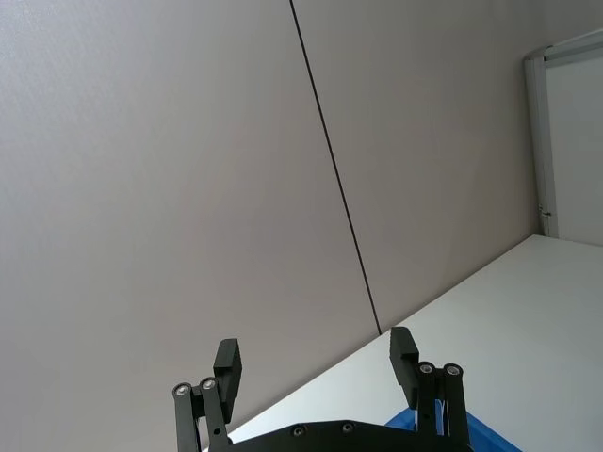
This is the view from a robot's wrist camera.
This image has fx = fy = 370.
Q1. Tell me how far into the scene pixel <282, 282> sits, measured from the camera.
a) 37.5 in b) 6.3 in c) 20.7 in d) 11.4 in
A1. c) 20.7 in

Q2. What depth would a depth sensor at the camera report for pixel <264, 46>?
a) 18.4 in b) 11.4 in
A2. a) 18.4 in

Q3. How far away does pixel <425, 359> sit from the point where this was shot?
a) 45.7 in b) 21.2 in c) 4.6 in d) 9.8 in
A3. b) 21.2 in

Q4. Estimate depth: pixel <384, 305>.
a) 24.4 in b) 12.2 in c) 6.1 in
A4. a) 24.4 in

Q5. closer to camera: pixel <384, 391> or pixel <403, 192>?
a) pixel <384, 391> b) pixel <403, 192>
A5. a) pixel <384, 391>

Q6. From pixel <213, 92>, how far is pixel <384, 391>?
a) 17.7 in b) 8.6 in
A6. a) 17.7 in

Q7. Pixel <213, 92> is how far from the camera?
a) 8.7 in b) 4.3 in c) 2.1 in d) 17.6 in
A7. d) 17.6 in

